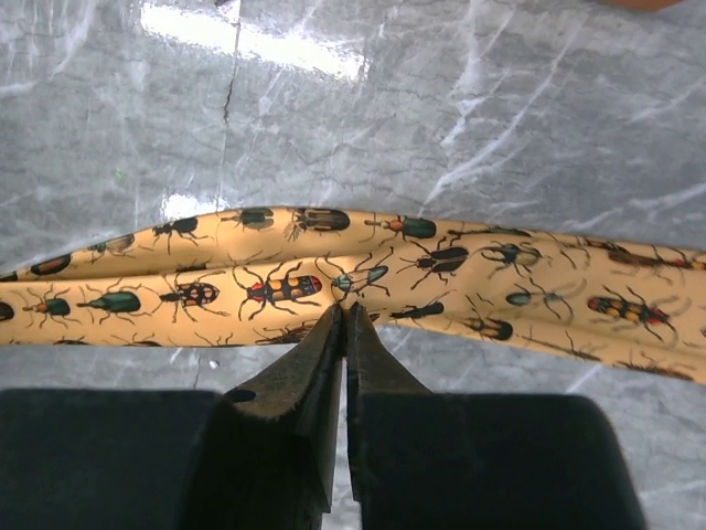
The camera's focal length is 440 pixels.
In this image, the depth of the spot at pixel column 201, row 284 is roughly 18.9 centimeters.
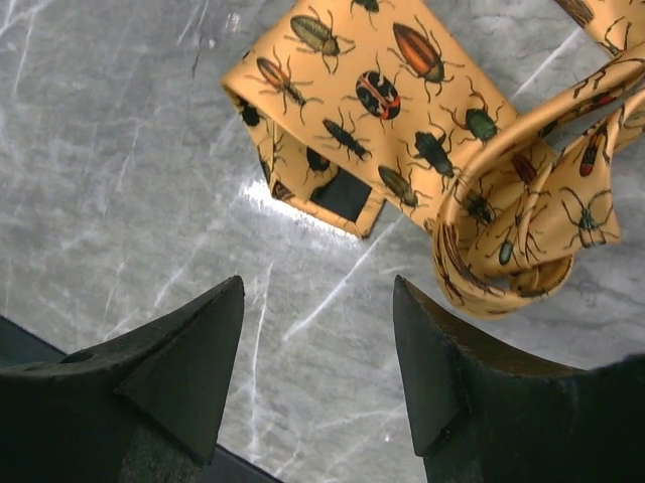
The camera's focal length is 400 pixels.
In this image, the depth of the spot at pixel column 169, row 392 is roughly 8.3 centimeters.
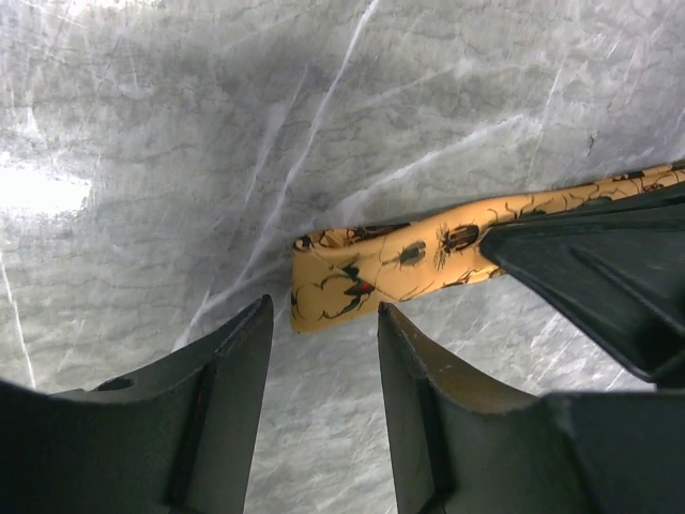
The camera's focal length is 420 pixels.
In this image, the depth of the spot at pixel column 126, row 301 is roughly 14.3 centimeters.
